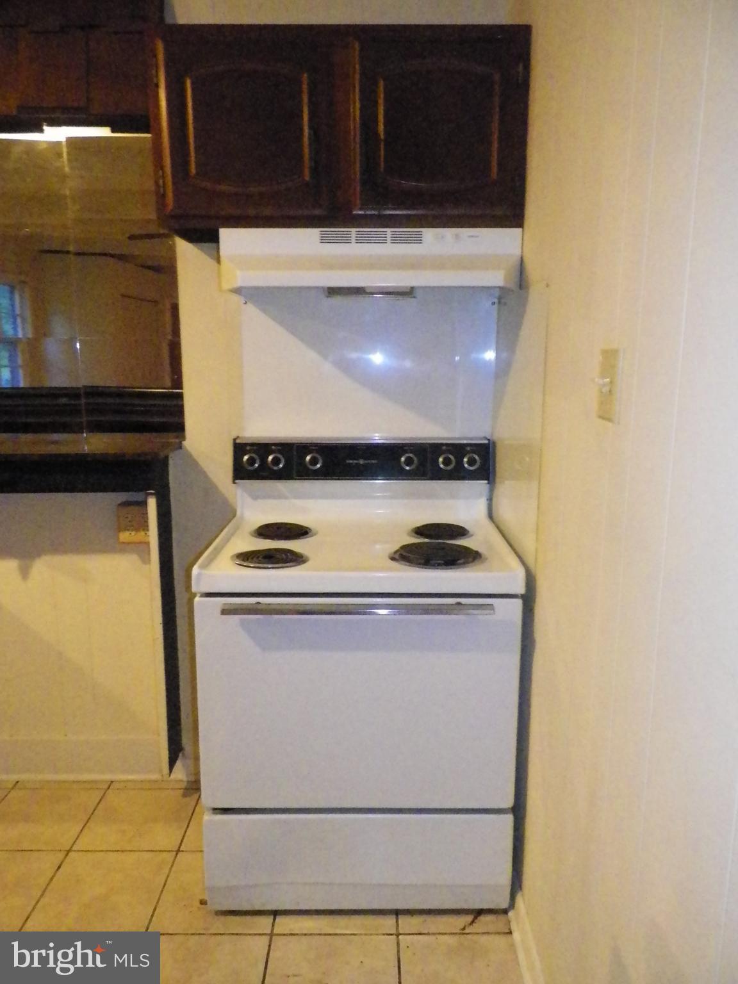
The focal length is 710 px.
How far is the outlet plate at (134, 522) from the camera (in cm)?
220.4
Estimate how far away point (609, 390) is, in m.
1.12
